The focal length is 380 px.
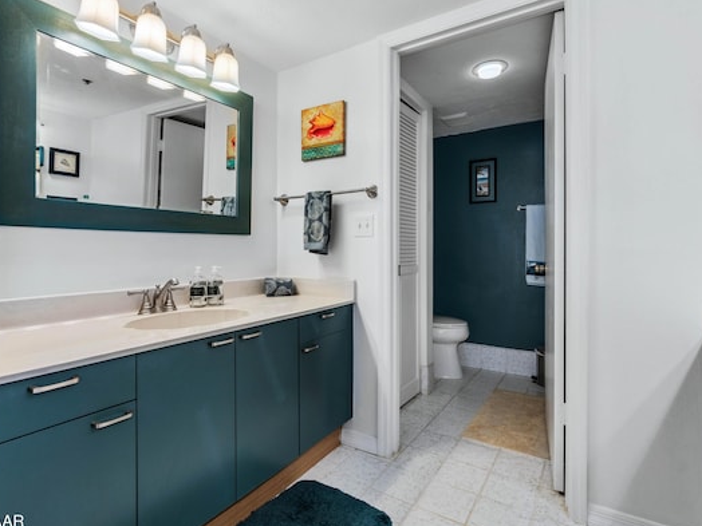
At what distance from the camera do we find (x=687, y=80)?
1.35m

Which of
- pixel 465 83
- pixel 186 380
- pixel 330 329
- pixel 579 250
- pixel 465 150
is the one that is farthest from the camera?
pixel 465 150

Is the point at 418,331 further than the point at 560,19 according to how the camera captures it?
Yes

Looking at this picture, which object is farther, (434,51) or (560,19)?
(434,51)

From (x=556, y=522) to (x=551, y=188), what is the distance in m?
1.43

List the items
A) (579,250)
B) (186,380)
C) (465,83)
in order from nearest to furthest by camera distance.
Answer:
(186,380) < (579,250) < (465,83)

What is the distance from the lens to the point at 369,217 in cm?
201

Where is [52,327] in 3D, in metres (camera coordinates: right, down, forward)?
(-1.05, 0.23, 1.31)

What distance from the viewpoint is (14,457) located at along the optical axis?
843 mm

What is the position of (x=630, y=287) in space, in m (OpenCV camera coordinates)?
(1.05, 0.09, 1.44)

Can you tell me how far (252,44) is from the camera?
2.02 metres

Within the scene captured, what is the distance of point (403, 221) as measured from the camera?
8.82ft

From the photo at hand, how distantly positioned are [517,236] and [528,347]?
38.0 inches

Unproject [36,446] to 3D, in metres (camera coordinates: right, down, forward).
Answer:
(-0.74, 0.43, 0.88)

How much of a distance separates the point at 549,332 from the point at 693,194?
0.84 metres

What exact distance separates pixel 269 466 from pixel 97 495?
0.67 m

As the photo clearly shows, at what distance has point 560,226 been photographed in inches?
62.6

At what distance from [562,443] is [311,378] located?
1108 mm

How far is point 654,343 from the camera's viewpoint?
1406mm

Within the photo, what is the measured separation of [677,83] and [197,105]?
199cm

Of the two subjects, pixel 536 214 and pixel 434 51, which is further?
pixel 536 214

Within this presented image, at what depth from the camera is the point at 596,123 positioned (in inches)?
58.1

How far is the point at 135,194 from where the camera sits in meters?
1.64
